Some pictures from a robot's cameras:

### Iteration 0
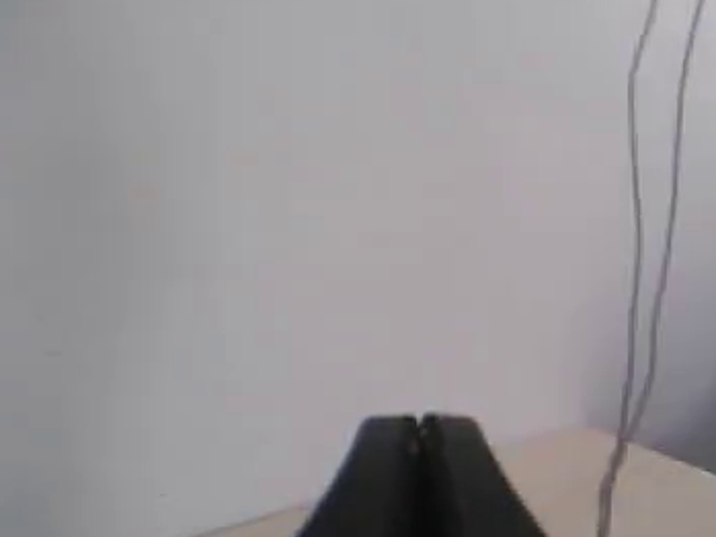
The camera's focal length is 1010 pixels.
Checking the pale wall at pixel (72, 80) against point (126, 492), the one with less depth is the pale wall at pixel (72, 80).

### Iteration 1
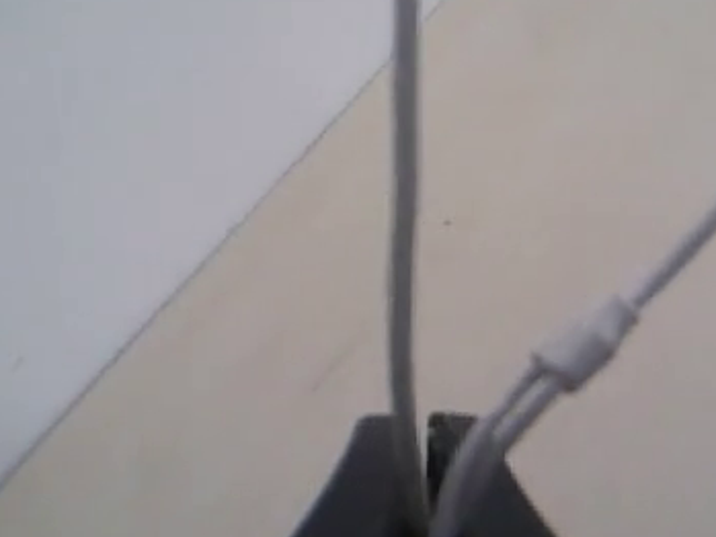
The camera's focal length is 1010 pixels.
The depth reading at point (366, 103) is 70cm.
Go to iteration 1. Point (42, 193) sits 52cm from the camera.
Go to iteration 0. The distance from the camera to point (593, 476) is 99cm.
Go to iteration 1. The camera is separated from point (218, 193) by 62cm.
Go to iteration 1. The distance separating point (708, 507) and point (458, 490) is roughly 33cm.
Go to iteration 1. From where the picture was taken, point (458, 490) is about 10cm away.
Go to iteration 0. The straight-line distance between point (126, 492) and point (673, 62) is 70cm.
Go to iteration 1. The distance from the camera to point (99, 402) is 56cm.
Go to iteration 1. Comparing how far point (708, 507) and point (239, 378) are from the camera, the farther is point (239, 378).
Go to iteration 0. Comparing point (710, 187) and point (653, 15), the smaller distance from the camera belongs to point (653, 15).
